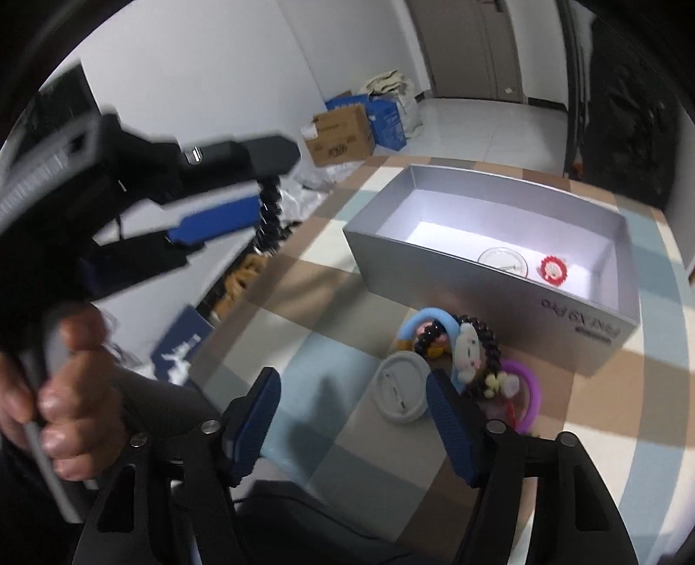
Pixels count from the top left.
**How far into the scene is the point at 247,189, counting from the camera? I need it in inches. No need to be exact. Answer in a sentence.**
From the viewpoint of this photo, the point at 247,189 is 37 inches away.

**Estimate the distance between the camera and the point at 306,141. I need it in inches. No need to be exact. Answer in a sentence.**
The point at 306,141 sits 40 inches from the camera.

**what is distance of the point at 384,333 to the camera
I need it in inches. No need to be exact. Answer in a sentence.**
The camera is separated from the point at 384,333 by 7 inches.

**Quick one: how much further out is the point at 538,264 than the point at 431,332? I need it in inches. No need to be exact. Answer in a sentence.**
The depth of the point at 538,264 exceeds that of the point at 431,332 by 1 inch.

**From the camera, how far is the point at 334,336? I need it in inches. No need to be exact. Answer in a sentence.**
The point at 334,336 sits 8 inches from the camera.

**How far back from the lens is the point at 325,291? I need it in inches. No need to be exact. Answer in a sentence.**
The depth of the point at 325,291 is 9 inches.

